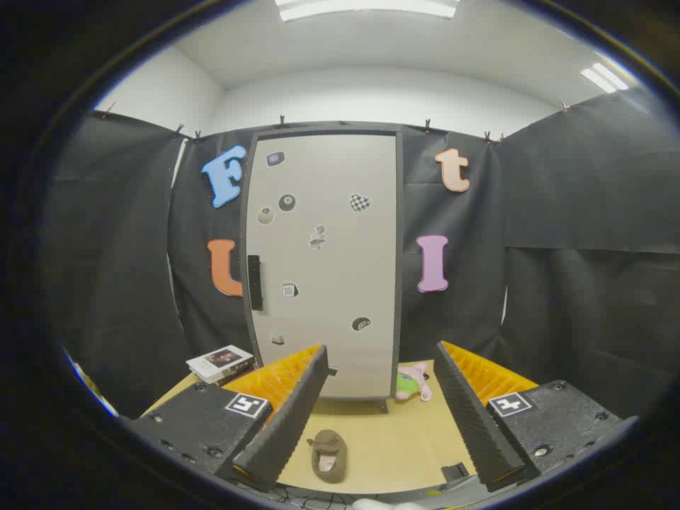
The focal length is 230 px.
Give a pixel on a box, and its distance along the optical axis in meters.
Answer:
(220, 362), 0.734 meters

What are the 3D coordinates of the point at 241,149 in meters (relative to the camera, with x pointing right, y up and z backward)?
(-0.565, 0.667, -1.082)

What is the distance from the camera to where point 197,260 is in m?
1.042

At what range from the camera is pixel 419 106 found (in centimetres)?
106.6

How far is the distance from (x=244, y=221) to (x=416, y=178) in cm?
88.0

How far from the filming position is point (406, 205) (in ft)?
3.505

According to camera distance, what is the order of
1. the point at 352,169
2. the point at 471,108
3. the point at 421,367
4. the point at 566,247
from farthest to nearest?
the point at 471,108, the point at 421,367, the point at 566,247, the point at 352,169

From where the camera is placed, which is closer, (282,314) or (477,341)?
(282,314)

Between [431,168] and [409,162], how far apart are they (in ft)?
0.385

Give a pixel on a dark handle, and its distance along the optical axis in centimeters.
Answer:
[254, 281], 54.1 centimeters

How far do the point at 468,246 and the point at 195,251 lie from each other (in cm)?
140.6

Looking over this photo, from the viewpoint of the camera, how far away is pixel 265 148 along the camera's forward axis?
532 mm

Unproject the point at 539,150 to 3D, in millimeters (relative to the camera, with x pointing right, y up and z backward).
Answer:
(946, 625, -708)

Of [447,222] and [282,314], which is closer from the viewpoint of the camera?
[282,314]

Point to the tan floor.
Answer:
(397,439)

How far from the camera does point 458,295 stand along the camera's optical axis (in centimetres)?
105.1

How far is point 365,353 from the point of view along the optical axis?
1.768 ft

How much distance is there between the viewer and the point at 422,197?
1.063 meters

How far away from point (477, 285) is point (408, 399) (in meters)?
0.745

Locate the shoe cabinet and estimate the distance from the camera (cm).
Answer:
[326,262], 52.6 cm

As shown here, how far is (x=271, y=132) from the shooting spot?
533mm
